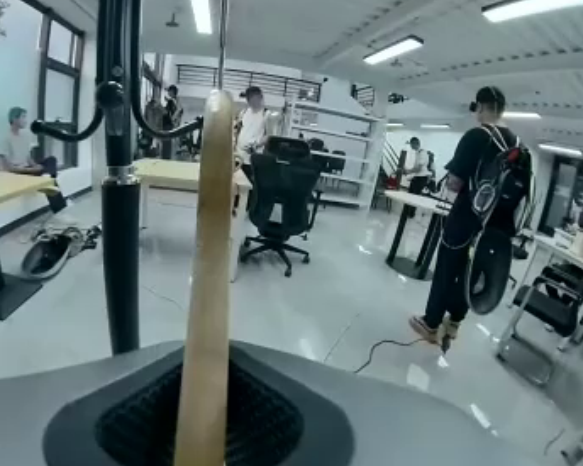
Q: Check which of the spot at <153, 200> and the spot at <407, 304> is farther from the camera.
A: the spot at <153, 200>
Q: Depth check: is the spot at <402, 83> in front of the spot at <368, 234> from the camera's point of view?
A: nope
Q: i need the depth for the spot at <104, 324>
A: approx. 1.12 metres
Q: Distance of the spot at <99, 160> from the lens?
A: approx. 3.14 metres
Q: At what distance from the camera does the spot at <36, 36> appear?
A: approx. 1.43 metres
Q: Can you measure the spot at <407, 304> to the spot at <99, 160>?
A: approx. 4.42 metres
